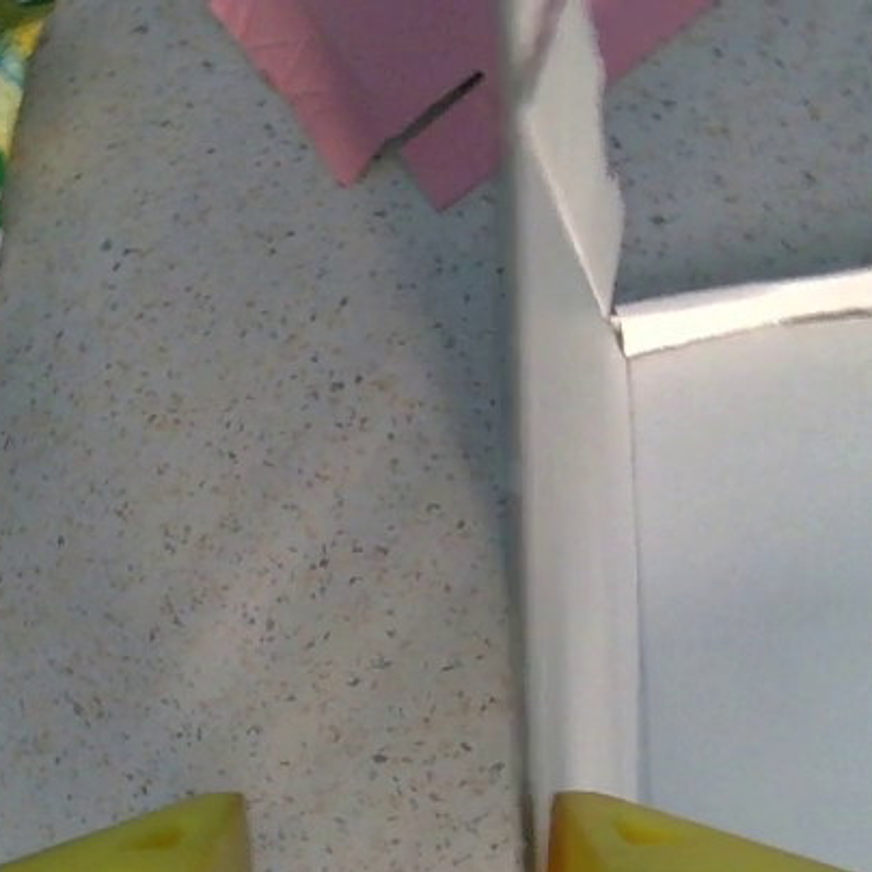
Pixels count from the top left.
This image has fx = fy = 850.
Question: In standard image coordinates, is the x value of the box at [799, 486] greater than half the image width? Format: JSON
Answer: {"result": "yes"}

Question: After exchanging the two side halves of this picture, would the left half contain the part of the box at [799, 486]? Format: JSON
Answer: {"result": "yes"}

